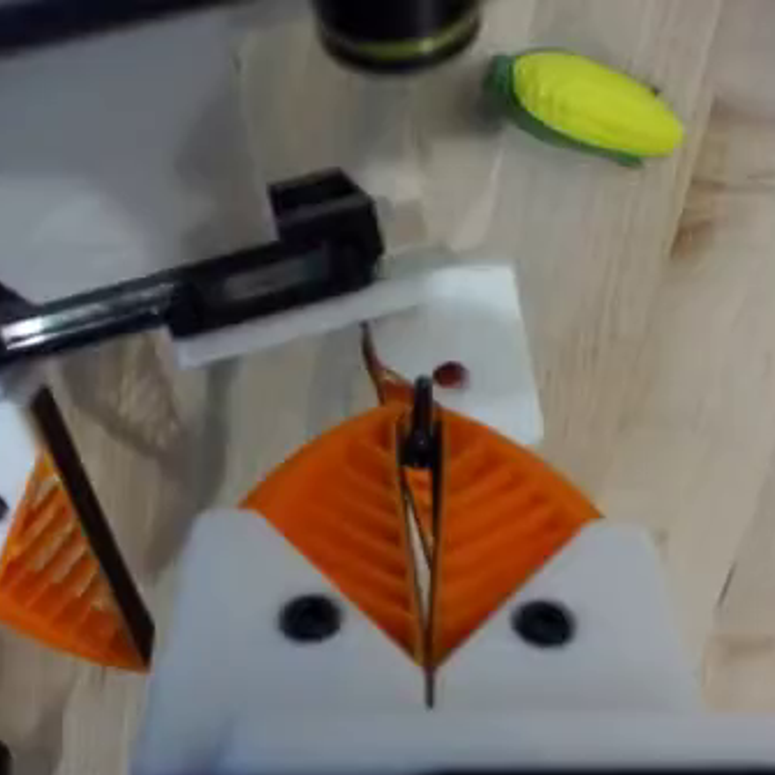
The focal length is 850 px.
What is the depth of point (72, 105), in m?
0.112
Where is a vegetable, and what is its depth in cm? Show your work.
Location: (591, 105)
Edge pixels: (487, 75), (682, 134)
Size in pixels = sqrt((682 - 487)^2 + (134 - 75)^2) = 204 px
Real size ≈ 8.8 cm
Depth = focal length * real size / size in pixels = 850 * 8.8 / 204 = 36.7 cm
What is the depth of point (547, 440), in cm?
42.9
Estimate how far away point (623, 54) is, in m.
0.368
